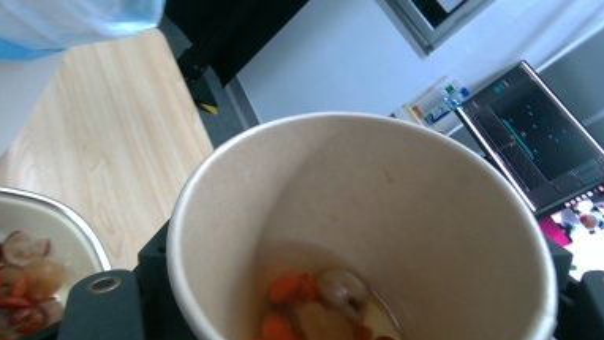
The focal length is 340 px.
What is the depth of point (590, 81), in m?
1.61
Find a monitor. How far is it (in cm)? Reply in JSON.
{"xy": [539, 146], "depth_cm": 148.1}
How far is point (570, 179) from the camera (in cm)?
141.1
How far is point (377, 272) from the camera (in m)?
0.12
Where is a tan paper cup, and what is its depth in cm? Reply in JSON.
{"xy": [347, 190], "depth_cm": 11.1}
